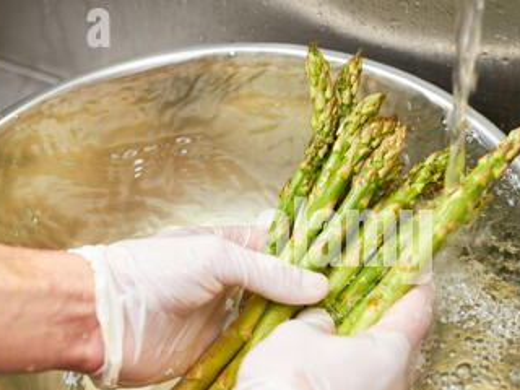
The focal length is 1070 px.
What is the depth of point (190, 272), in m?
0.539
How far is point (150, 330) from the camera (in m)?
0.549
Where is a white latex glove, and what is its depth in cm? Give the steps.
Pixel: (181, 294)
Endpoints: (103, 327), (320, 275)
Span in the image = √((320 − 103)² + (327 − 275)²) = 223 px
True span ≈ 11.4 cm
Depth = focal length × true span ÷ span in the image = 1070 × 11.4 ÷ 223 = 54.7 cm
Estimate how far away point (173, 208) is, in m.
0.679
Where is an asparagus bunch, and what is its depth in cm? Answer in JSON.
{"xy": [327, 236], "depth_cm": 56.7}
